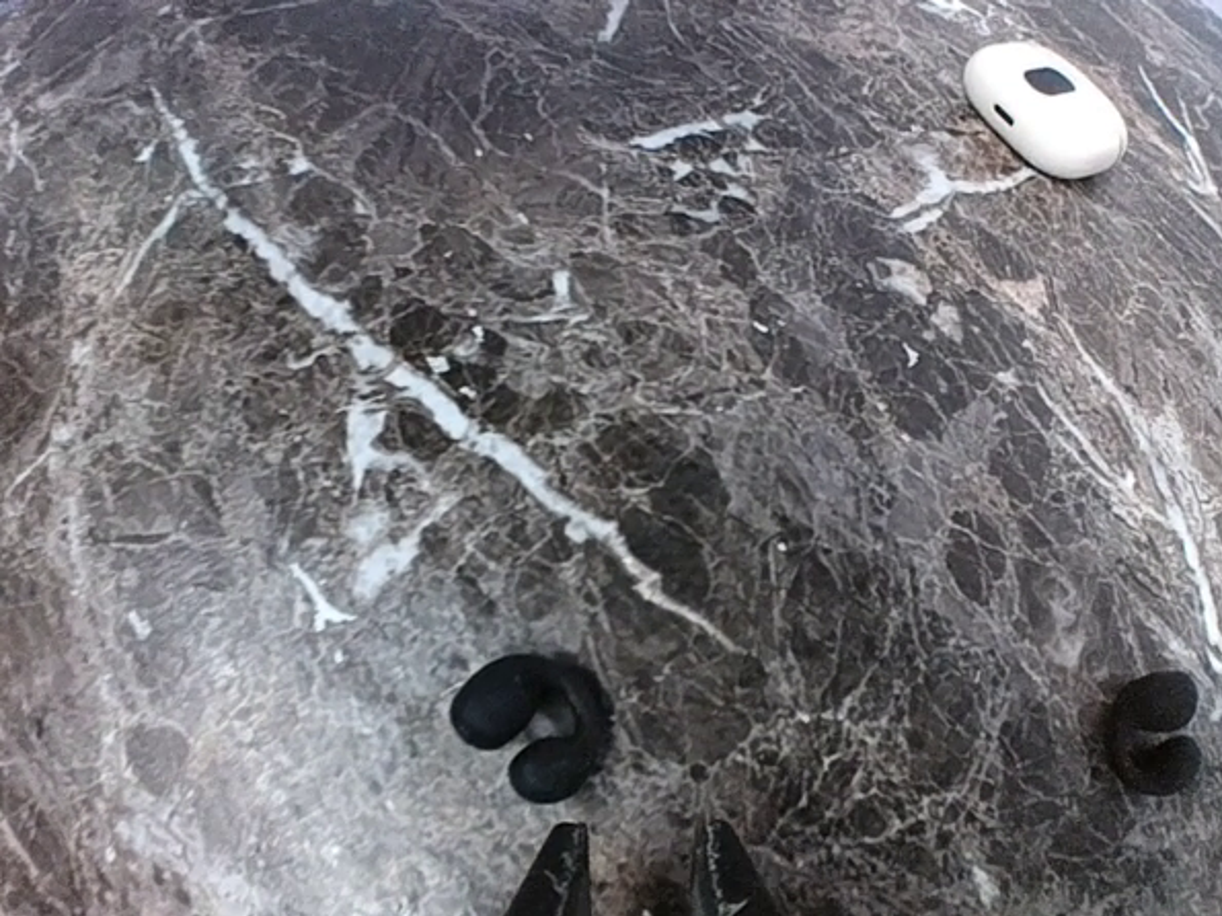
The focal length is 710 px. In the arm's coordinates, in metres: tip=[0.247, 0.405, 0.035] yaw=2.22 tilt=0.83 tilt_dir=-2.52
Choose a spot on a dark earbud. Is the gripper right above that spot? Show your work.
Dark earbud: at (495, 707)
Going straight down, the gripper lands at: (636, 837)
Error right in the image ≈ -0.024 m
Error up in the image ≈ 0.022 m
Image right, in the arm's axes = (cos(yaw), sin(yaw)) = (cos(2.22), sin(2.22)) = (-0.605, 0.797)
Image up, in the arm's axes = (-sin(yaw), cos(yaw)) = (-0.797, -0.605)
Move = error right × image right + error up × image up = -0.024 × (-0.605, 0.797) + 0.022 × (-0.797, -0.605) = (-0.003, -0.032) m
Goal = tip + move = (0.247, 0.405) + (-0.003, -0.032) = (0.244, 0.373) m
Length of the move = √((-0.003)² + (-0.032)²) = 0.032 m
Lined up (within 0.02 m)? 0.032 ≥ 0.02, so no
